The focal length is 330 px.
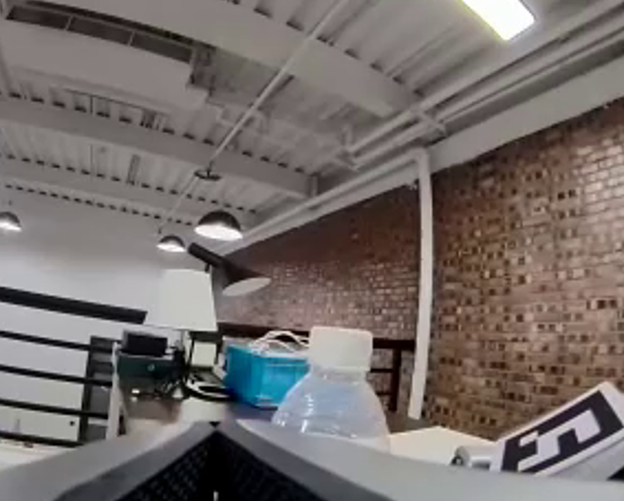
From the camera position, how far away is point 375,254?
123.34 inches

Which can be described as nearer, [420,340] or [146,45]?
[146,45]

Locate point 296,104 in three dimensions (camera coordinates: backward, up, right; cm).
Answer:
(-283.7, 126.5, -8.8)

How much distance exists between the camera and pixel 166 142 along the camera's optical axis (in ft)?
10.274

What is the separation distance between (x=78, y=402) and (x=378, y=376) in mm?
4148

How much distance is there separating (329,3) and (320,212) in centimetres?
232.4

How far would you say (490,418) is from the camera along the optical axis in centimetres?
197.8

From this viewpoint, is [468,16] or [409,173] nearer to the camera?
[468,16]

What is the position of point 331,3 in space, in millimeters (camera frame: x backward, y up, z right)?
(-1875, 1516, 213)

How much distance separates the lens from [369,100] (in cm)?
240.1

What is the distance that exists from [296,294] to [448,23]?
117.81 inches

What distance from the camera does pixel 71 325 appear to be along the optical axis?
155.14 inches

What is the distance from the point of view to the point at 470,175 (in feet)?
8.267

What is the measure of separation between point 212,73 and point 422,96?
1.674 metres

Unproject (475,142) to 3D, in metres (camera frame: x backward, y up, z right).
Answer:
(-2.509, 0.792, 1.248)

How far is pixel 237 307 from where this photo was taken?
513.3cm

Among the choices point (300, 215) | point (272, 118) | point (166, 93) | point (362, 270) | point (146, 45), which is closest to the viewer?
point (146, 45)

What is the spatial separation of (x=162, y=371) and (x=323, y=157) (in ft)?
10.249

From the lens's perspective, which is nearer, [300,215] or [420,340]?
[420,340]

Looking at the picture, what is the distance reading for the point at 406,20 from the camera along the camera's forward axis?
1980 millimetres

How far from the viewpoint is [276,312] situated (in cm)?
420.8

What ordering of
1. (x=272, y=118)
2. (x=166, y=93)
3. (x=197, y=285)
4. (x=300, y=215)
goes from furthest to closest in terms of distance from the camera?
(x=300, y=215)
(x=272, y=118)
(x=166, y=93)
(x=197, y=285)

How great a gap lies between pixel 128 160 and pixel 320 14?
2911mm
